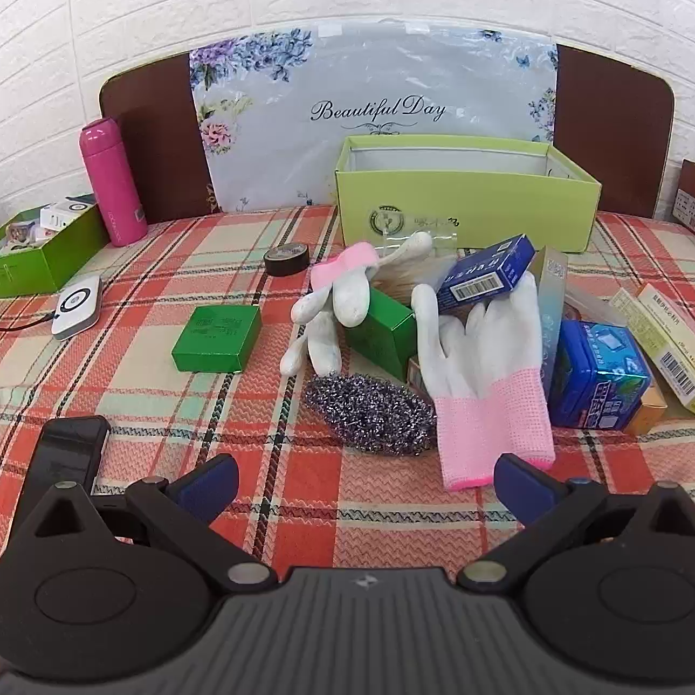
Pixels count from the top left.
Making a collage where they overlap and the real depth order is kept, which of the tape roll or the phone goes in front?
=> the phone
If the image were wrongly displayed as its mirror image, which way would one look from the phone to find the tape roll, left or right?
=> left
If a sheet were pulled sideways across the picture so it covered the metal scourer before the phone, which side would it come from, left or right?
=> right
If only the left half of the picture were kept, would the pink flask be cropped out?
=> no
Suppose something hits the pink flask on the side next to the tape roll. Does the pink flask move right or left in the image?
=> left
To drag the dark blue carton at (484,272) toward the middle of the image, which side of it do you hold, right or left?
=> left
